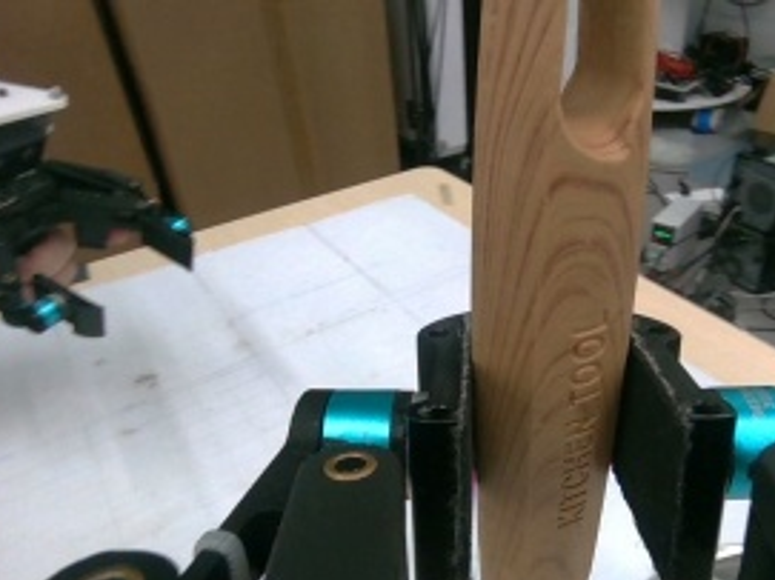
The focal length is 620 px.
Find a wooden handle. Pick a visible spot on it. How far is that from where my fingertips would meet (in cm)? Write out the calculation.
Where the fingertips would meet: pixel (526, 378), depth ≈ 11.2 cm
Wooden handle: pixel (564, 135), depth ≈ 7.3 cm
Ahead = object depth - fingertip depth = 7.3 - 11.2 = -3.9 cm
Right of the fingertips ≈ 0.1 cm
Down from the fingertips ≈ -3.1 cm
Straight-line distance = √(ahead² + right² + down²) = √((-3.9)² + 0.1² + (-3.1)²) = 5.0 cm
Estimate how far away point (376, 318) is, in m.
0.531
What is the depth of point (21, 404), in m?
0.457
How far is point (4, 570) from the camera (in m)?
0.344
